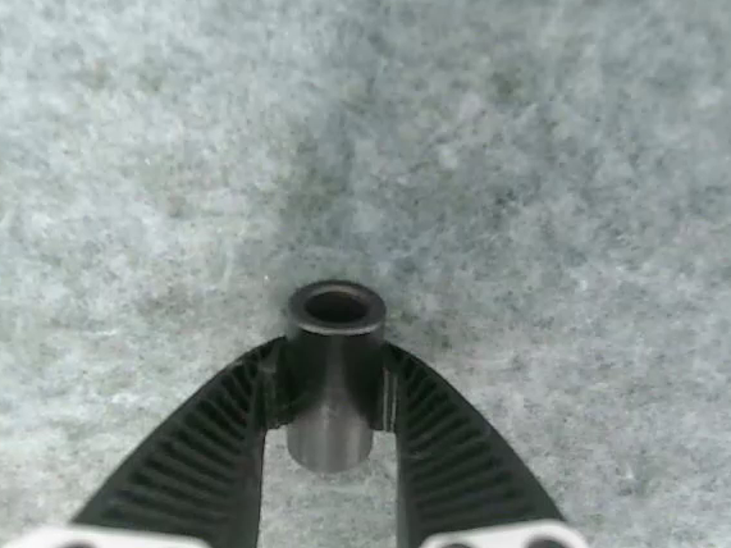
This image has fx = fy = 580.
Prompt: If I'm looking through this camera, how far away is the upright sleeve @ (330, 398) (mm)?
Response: 108 millimetres.

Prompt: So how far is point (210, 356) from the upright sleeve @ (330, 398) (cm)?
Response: 3.4 centimetres.

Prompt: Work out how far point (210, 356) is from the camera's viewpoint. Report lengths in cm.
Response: 12.8 centimetres.

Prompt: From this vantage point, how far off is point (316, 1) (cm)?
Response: 9.8 centimetres.

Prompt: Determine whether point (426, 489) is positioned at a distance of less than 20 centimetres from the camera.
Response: Yes.

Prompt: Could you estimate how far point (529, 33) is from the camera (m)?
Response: 0.098 metres.

